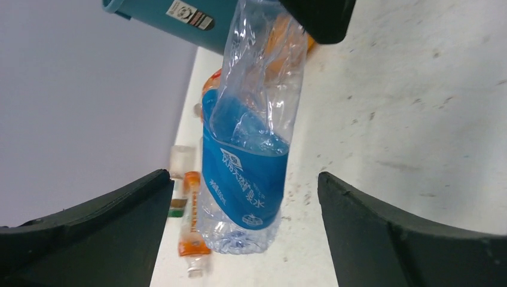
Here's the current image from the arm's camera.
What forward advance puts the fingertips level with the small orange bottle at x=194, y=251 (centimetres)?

Around 8.0 cm to go.

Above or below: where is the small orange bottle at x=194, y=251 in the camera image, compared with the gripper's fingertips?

In the camera image, the small orange bottle at x=194, y=251 is below the gripper's fingertips.

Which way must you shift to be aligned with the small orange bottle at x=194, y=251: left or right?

My answer: left.

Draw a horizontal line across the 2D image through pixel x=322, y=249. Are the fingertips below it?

No.

